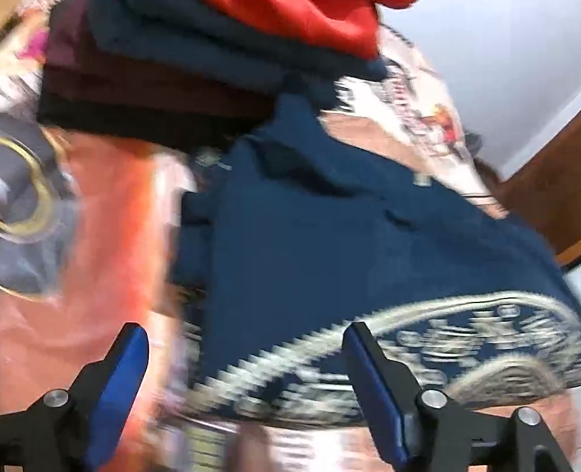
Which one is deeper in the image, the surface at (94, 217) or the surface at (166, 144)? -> the surface at (166, 144)
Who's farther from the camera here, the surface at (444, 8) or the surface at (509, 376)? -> the surface at (444, 8)
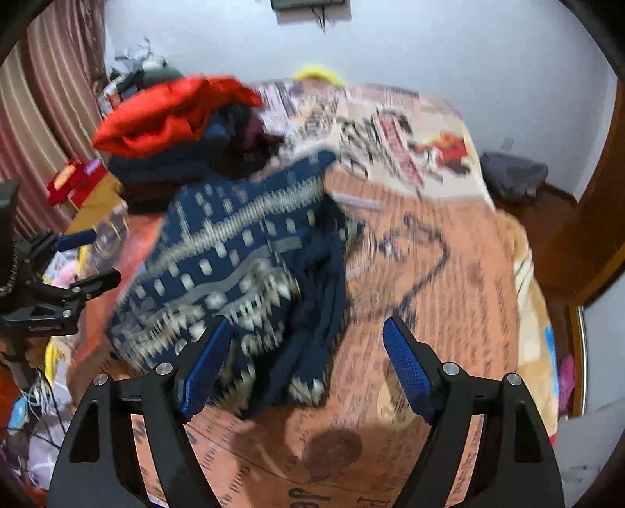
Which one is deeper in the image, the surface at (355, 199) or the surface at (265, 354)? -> the surface at (355, 199)
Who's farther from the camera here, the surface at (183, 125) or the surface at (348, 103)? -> the surface at (348, 103)
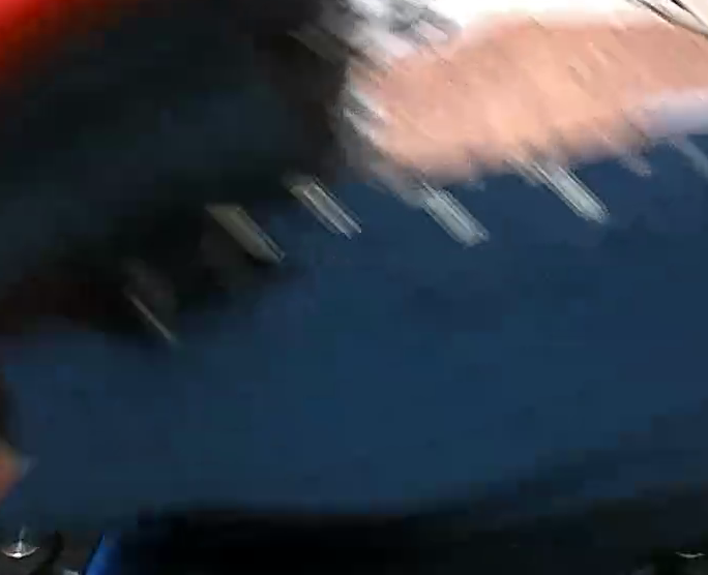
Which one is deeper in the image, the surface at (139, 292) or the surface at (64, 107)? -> the surface at (139, 292)
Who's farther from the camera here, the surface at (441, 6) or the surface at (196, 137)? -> the surface at (441, 6)
